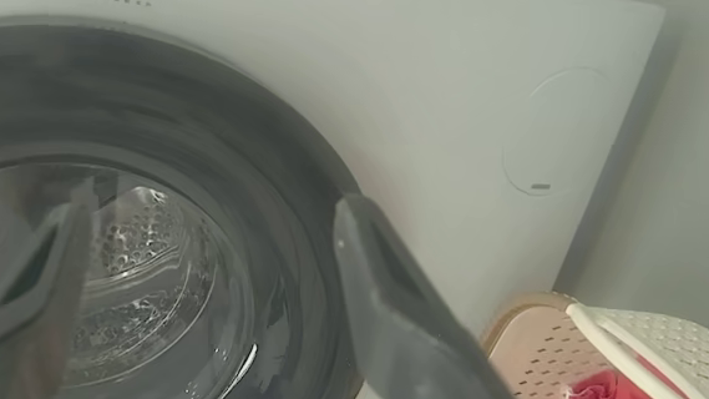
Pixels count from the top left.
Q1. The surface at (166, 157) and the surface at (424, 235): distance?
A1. My estimate is 20.6 centimeters.

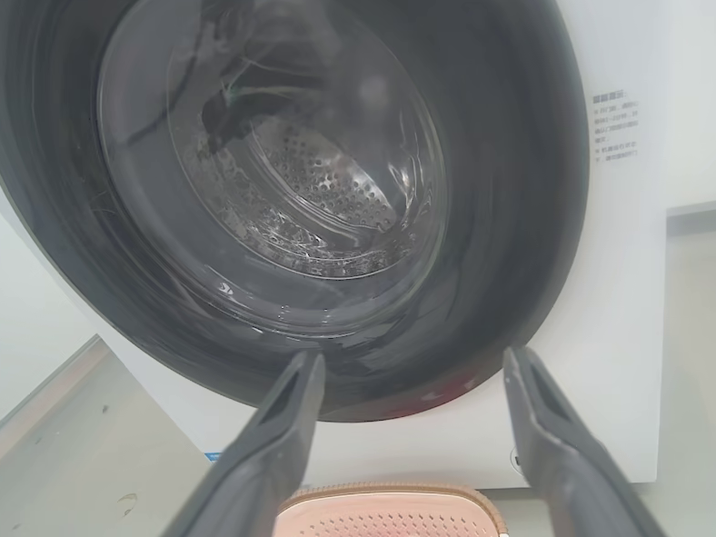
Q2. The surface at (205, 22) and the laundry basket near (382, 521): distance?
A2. My estimate is 49.6 centimeters.

